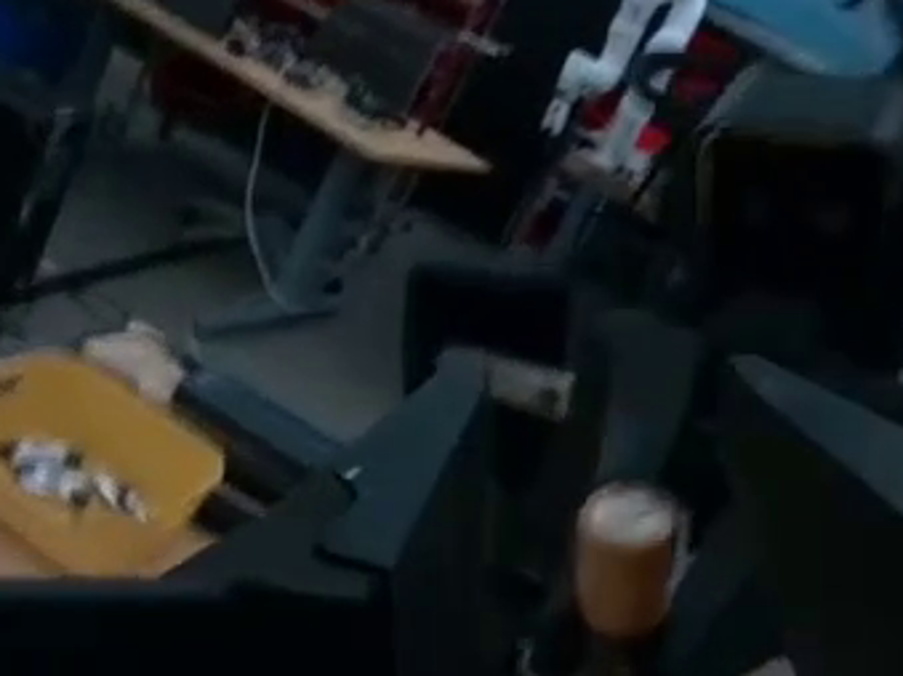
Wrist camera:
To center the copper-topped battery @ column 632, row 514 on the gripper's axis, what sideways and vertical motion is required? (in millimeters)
You'd move 5 millimeters right and 25 millimeters down.
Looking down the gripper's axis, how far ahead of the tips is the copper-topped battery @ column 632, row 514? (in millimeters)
8 millimeters from the fingertips.
